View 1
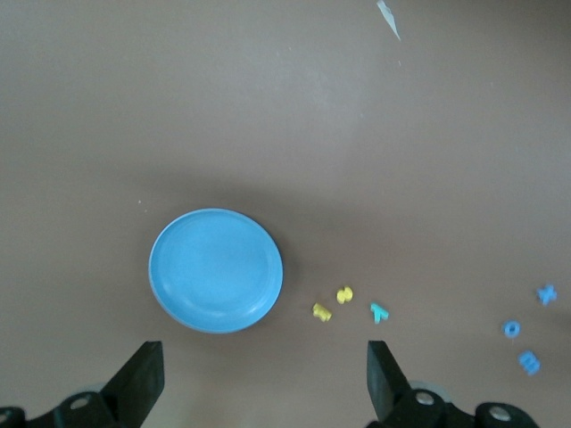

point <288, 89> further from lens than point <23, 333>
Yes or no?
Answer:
no
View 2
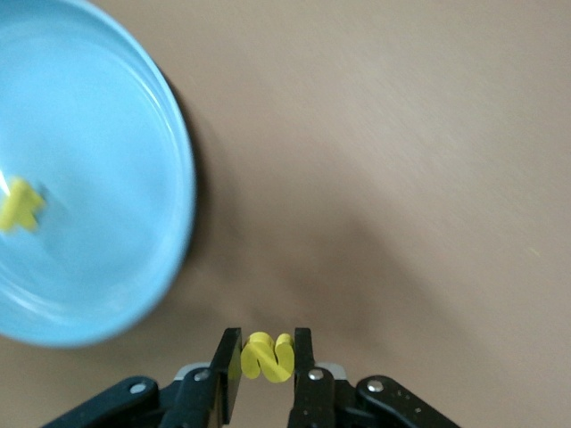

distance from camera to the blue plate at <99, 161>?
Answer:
Close to 8.1 inches.
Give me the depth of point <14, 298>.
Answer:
It's about 8.6 inches away.
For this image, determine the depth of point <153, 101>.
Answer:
Somewhere near 7.6 inches.
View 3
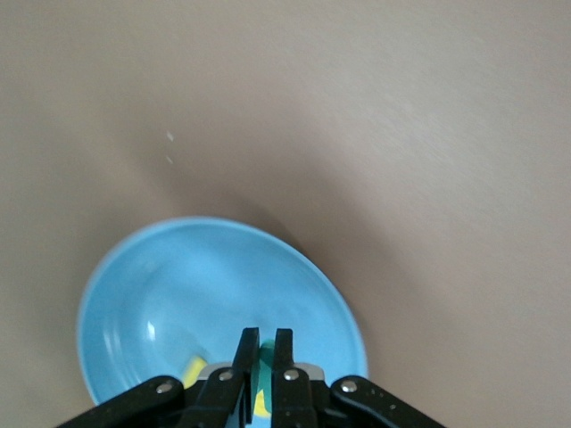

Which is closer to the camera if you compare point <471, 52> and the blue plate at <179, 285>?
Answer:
Going with point <471, 52>.
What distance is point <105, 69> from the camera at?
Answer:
9.1 inches.
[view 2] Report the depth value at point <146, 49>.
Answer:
7.7 inches from the camera.
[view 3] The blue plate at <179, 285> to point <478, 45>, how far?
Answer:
Estimated: 9.5 inches.
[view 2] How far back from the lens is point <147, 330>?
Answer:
The camera is 8.8 inches from point <147, 330>.
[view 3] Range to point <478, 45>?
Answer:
7.6 inches, roughly.
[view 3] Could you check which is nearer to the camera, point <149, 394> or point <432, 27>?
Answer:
Point <149, 394> is closest.
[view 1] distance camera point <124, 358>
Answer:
Its depth is about 22.5 inches.
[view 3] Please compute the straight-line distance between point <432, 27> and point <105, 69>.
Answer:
Straight line: 8.2 inches.
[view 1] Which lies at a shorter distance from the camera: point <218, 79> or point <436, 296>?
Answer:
It's point <218, 79>.
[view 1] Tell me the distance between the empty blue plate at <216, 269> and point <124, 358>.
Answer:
Roughly 8.9 inches in a straight line.
